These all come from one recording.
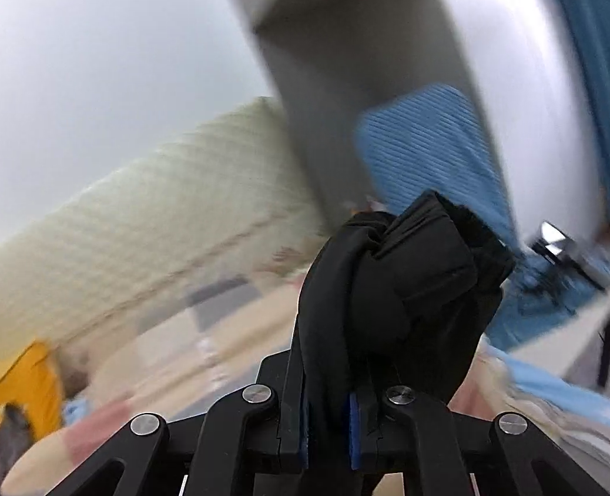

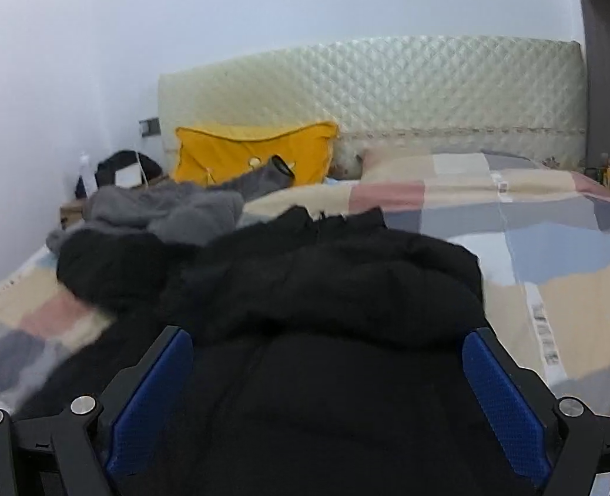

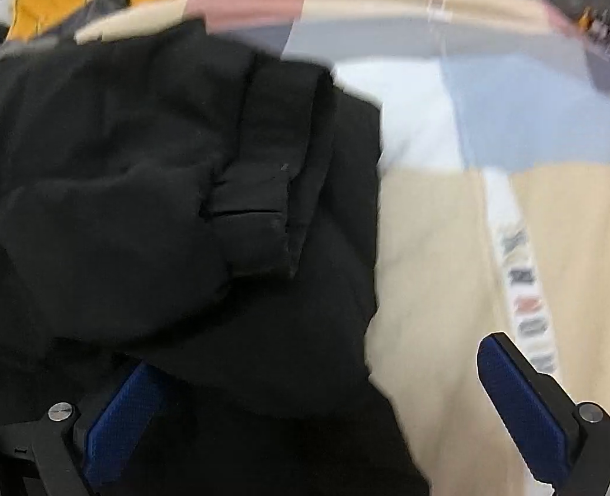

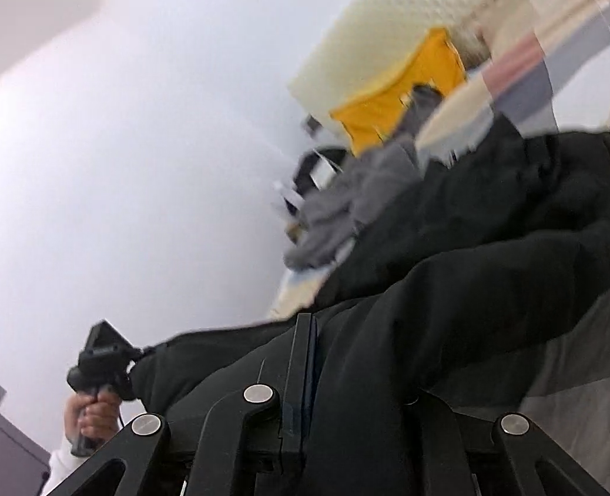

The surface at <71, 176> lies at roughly 1442 mm from the camera.
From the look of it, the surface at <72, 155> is 1464 mm from the camera.
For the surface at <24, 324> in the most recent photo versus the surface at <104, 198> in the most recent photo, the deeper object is the surface at <104, 198> in the most recent photo.
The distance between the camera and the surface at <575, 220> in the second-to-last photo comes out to 205 mm.
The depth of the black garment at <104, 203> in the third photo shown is 86 mm.
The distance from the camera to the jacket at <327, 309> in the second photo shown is 402 mm.
